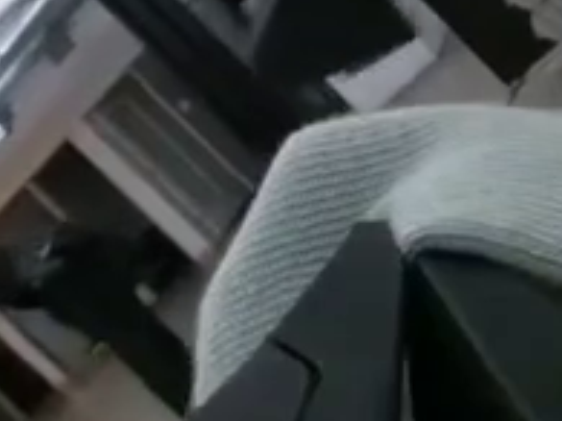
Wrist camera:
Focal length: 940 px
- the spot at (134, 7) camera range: 69 centimetres
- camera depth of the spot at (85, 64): 524 centimetres
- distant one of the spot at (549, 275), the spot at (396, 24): The spot at (396, 24)
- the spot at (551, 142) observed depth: 11 centimetres
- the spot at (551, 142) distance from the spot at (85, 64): 533 centimetres
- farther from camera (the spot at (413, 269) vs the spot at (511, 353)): The spot at (413, 269)
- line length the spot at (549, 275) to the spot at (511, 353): 2 centimetres
